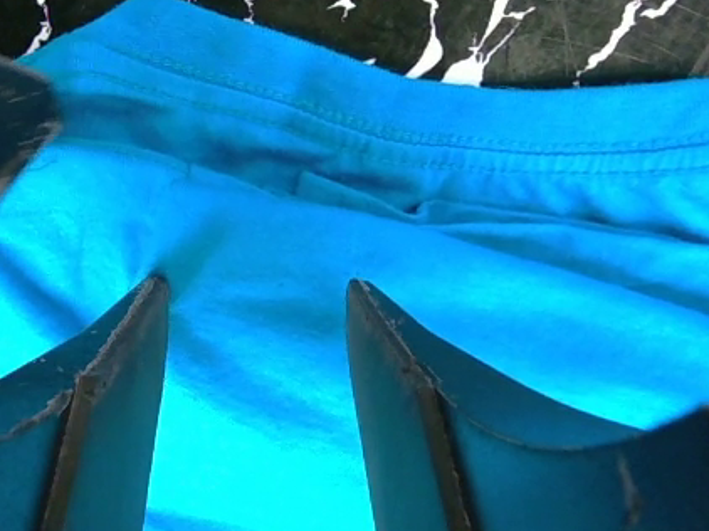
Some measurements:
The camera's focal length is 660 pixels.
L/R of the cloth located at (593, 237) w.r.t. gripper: Right.
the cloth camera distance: 0.161 metres.
